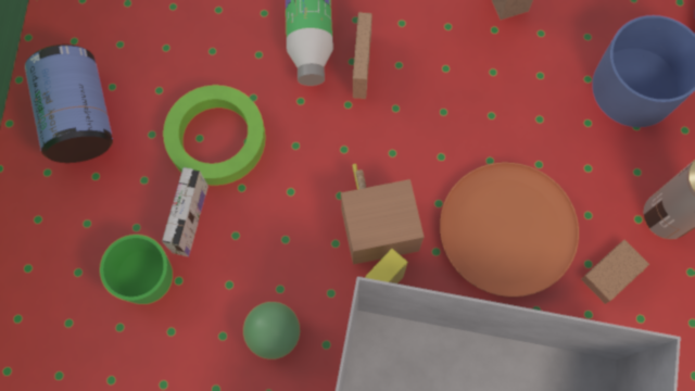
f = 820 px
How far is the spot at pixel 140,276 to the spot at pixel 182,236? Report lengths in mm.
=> ~73 millimetres
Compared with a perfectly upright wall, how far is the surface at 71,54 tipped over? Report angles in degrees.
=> ~57°
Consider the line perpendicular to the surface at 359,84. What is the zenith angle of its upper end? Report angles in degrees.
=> ~90°
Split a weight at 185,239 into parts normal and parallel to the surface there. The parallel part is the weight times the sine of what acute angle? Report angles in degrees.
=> ~89°
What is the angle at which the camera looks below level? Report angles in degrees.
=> ~73°
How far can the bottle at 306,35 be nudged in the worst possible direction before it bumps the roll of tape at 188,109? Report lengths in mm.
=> ~54 millimetres
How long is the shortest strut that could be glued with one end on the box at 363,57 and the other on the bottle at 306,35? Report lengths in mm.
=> ~26 millimetres
